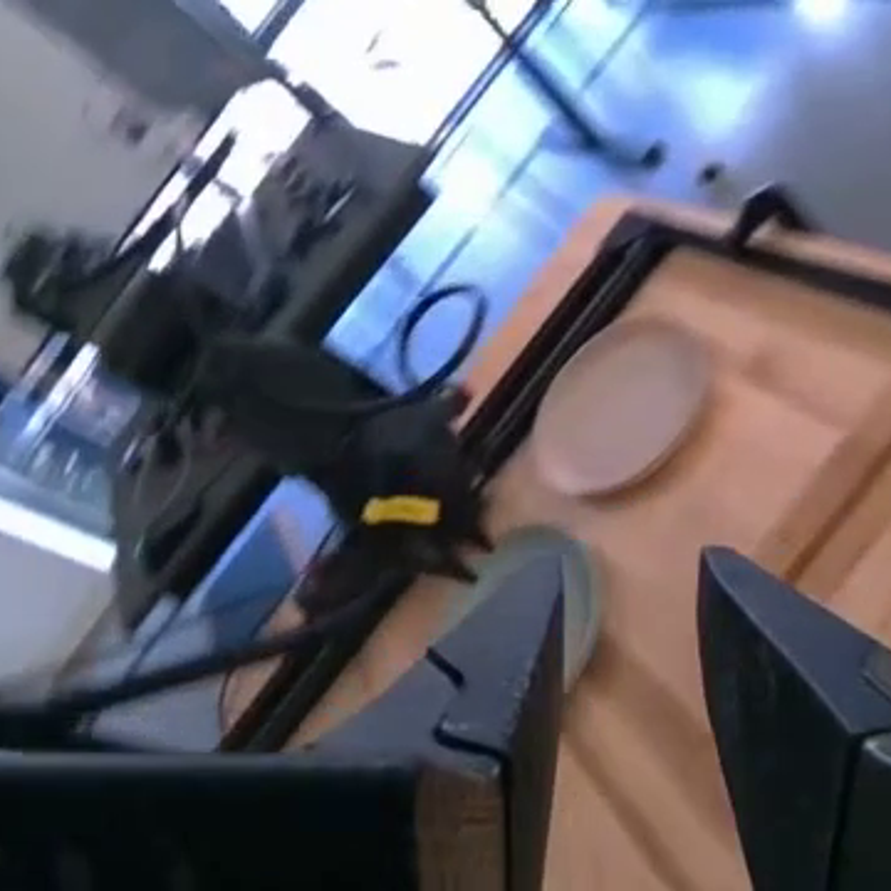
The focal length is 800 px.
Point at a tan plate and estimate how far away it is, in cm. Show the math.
Location: (627, 394)
Edge pixels: (547, 480), (692, 335)
Size in pixels = sqrt((692 - 547)^2 + (480 - 335)^2) = 205 px
Physical size: about 19.3 cm
Distance = focal length * physical size / size in pixels = 800 * 19.3 / 205 = 75.3 cm
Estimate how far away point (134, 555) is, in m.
1.156
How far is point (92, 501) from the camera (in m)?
3.600
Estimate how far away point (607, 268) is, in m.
0.863
